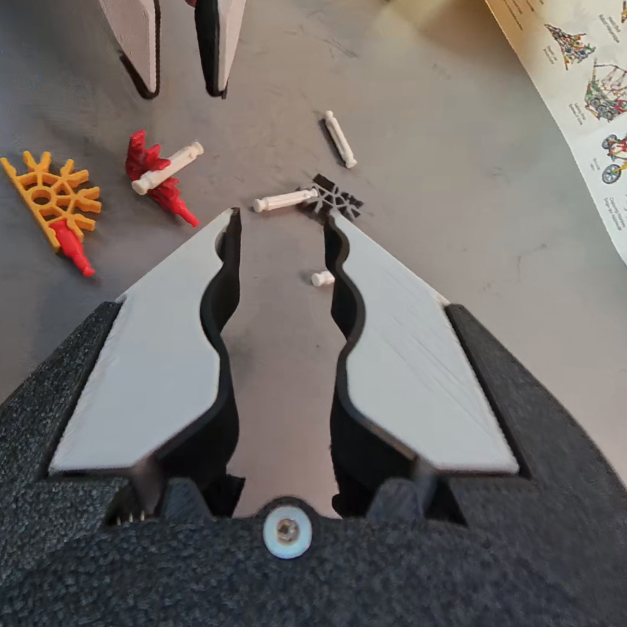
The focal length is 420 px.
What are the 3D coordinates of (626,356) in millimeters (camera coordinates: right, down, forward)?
(202, 25, 294)

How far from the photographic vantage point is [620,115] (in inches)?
12.44

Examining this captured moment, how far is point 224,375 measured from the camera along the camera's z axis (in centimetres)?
7.9

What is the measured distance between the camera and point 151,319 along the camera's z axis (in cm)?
8.9

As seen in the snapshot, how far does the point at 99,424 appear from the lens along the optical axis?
6.9cm

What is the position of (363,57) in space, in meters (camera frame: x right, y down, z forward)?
(0.032, -0.166, 0.256)

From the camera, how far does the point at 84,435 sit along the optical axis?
2.67 inches

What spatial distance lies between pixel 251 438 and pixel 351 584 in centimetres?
11.2

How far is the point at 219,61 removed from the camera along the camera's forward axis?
13.8 cm

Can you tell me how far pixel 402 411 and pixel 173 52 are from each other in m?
0.199

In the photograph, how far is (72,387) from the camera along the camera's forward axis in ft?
0.245

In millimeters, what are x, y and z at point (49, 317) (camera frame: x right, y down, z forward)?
(-88, 1, 136)

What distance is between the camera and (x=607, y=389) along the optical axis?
274 mm

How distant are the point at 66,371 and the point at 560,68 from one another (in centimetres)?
41.3

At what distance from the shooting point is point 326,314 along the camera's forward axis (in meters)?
0.190
